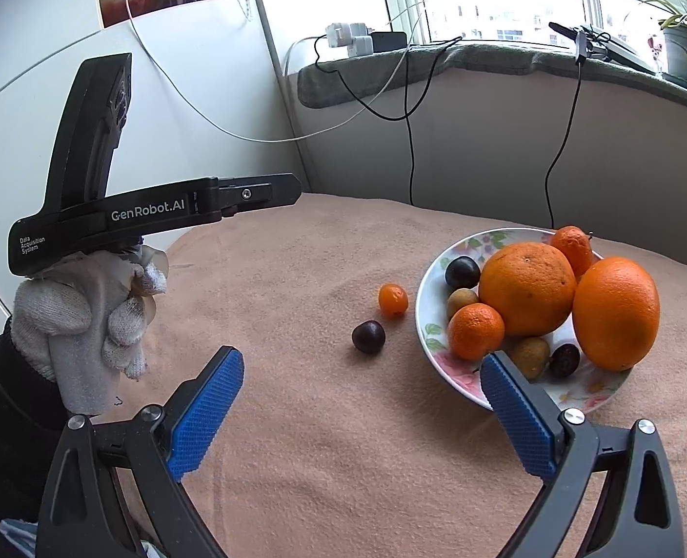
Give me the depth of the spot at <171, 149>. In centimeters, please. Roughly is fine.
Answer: 38 centimeters
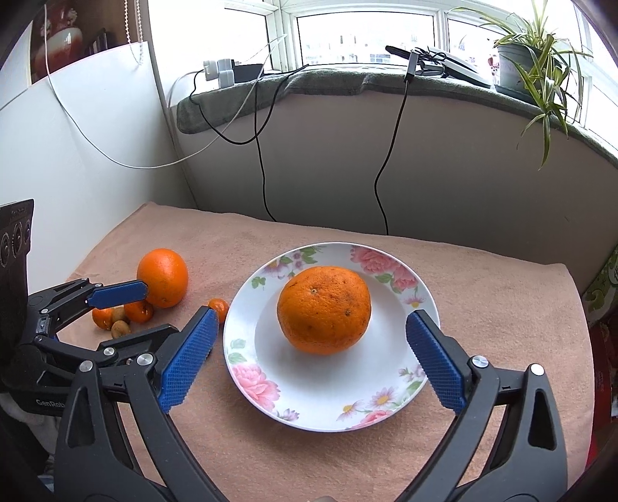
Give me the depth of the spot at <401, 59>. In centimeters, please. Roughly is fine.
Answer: 78 centimeters
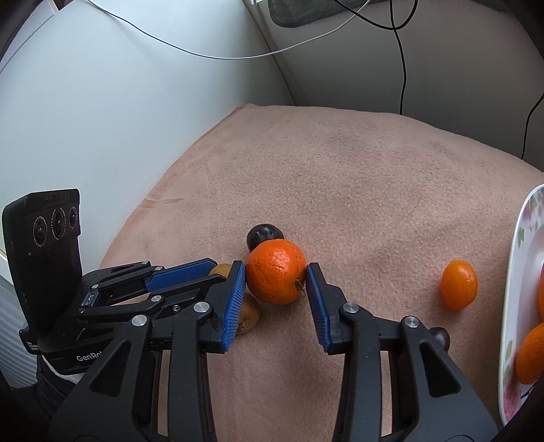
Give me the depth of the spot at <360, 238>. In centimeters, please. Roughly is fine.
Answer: 13 centimeters
